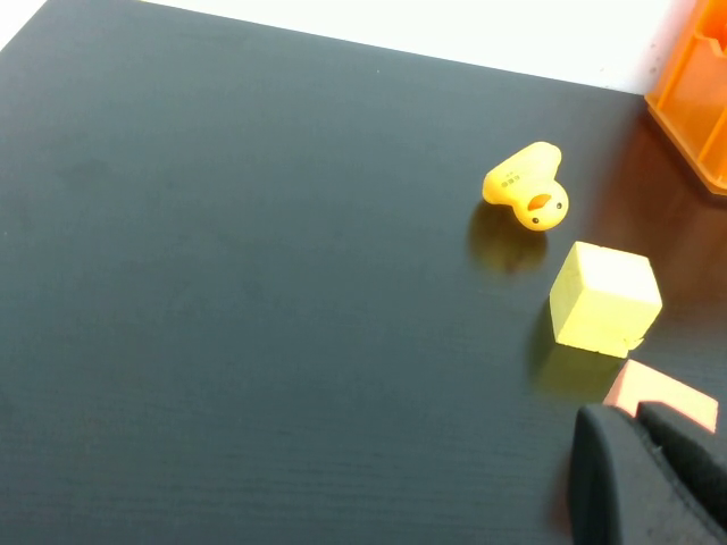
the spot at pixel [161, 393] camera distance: 26.4 cm
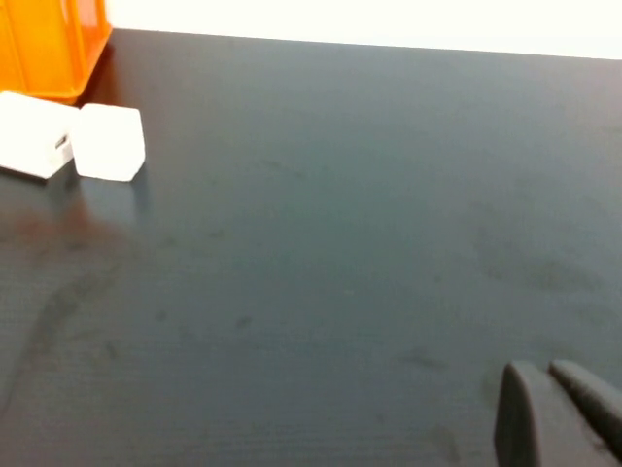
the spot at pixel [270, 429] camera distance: 24.6 cm
